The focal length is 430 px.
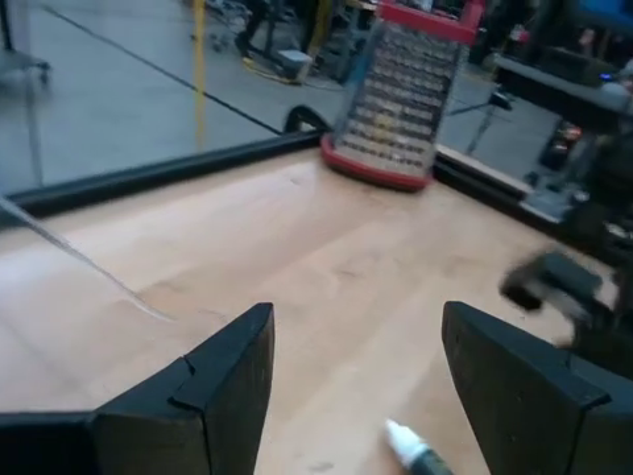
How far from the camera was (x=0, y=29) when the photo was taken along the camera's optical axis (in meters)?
2.649

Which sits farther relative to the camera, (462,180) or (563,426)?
(462,180)

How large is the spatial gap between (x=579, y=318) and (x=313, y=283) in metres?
0.195

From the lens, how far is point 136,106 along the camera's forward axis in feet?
9.237

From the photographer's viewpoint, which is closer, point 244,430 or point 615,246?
point 244,430

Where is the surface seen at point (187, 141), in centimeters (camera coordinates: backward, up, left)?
(-256.7, 57.3, 77.1)

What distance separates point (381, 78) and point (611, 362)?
38.6 cm

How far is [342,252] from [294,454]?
212mm

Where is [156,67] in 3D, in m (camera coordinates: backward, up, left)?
(-3.609, 1.431, 1.353)

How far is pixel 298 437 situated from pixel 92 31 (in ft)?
15.736

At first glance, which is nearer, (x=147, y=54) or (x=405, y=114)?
(x=405, y=114)

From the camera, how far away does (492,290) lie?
422mm

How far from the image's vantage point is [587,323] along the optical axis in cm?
24.4

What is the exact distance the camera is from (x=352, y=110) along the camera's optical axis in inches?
20.92

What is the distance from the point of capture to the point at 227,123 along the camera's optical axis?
298.1cm

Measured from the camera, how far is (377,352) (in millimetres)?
312

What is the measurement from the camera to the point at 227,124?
295.6 centimetres
